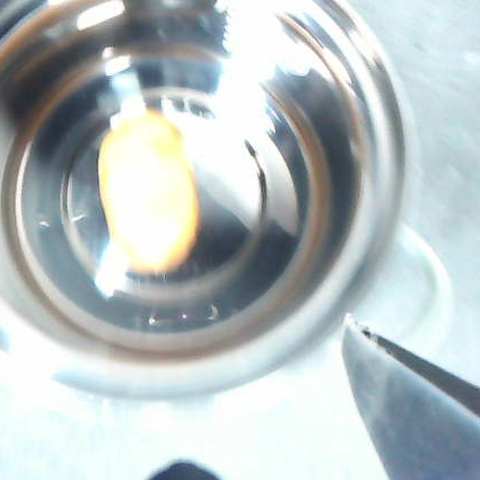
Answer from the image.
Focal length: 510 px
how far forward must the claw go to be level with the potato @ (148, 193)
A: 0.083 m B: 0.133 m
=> B
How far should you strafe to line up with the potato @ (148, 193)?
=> Left by 0.014 m.
